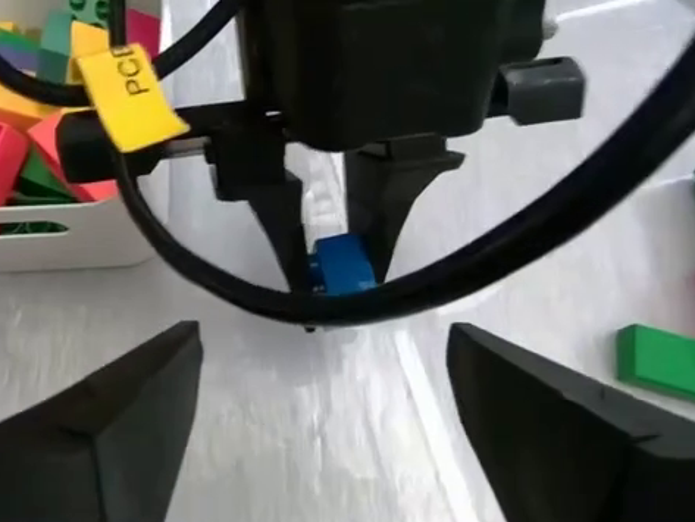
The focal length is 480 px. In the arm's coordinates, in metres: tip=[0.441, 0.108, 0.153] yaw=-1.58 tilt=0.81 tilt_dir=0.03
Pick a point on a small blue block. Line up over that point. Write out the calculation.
Small blue block: at (344, 265)
Going straight down, the gripper lands at: (313, 430)
Gap right in the picture ≈ 0.013 m
Gap up in the picture ≈ 0.054 m
Picture right, in the arm's axes = (cos(yaw), sin(yaw)) = (cos(-1.58), sin(-1.58)) = (-0.009, -1.000)
Picture up, in the arm's axes = (-sin(yaw), cos(yaw)) = (1.000, -0.009)
Move = gap right × picture right + gap up × picture up = 0.013 × (-0.009, -1.000) + 0.054 × (1.000, -0.009) = (0.054, -0.013) m
New position = tip + move = (0.441, 0.108) + (0.054, -0.013) = (0.495, 0.095) m
Distance to move = √(0.054² + (-0.013)²) = 0.056 m
Already lined up (within 0.02 m)? 0.056 ≥ 0.02, so no
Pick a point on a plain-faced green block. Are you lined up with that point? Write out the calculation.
Plain-faced green block: at (678, 366)
Going straight down, the gripper lands at: (313, 430)
Gap right in the picture ≈ 0.191 m
Gap up in the picture ≈ 0.030 m
Picture right, in the arm's axes = (cos(yaw), sin(yaw)) = (cos(-1.58), sin(-1.58)) = (-0.009, -1.000)
Picture up, in the arm's axes = (-sin(yaw), cos(yaw)) = (1.000, -0.009)
Move = gap right × picture right + gap up × picture up = 0.191 × (-0.009, -1.000) + 0.030 × (1.000, -0.009) = (0.028, -0.191) m
New position = tip + move = (0.441, 0.108) + (0.028, -0.191) = (0.469, -0.083) m
Distance to move = √(0.028² + (-0.191)²) = 0.193 m
Lined up (within 0.02 m)? 0.193 ≥ 0.02, so no
